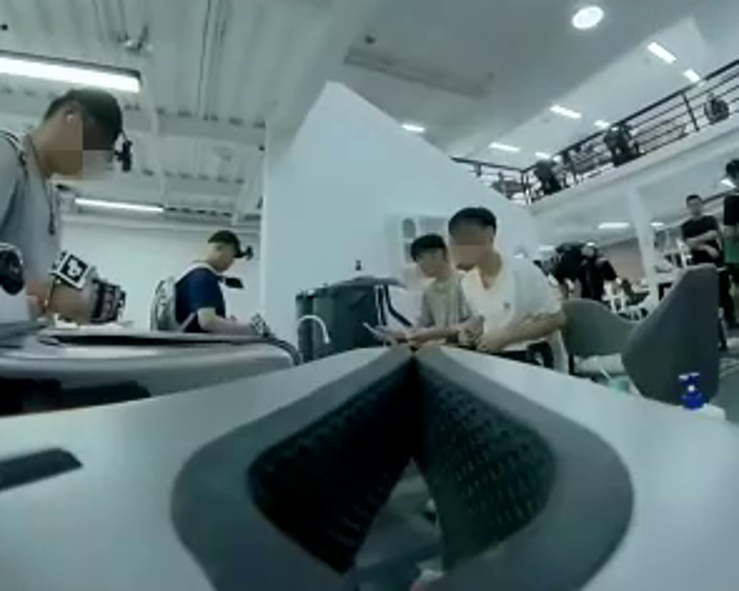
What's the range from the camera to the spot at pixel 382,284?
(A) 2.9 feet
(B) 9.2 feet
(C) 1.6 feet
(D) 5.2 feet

B

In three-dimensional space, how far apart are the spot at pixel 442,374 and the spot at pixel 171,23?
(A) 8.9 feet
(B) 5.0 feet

A

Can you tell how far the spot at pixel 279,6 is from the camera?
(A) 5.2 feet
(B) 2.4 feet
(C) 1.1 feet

A

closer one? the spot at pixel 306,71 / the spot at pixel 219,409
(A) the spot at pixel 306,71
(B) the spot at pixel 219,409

B

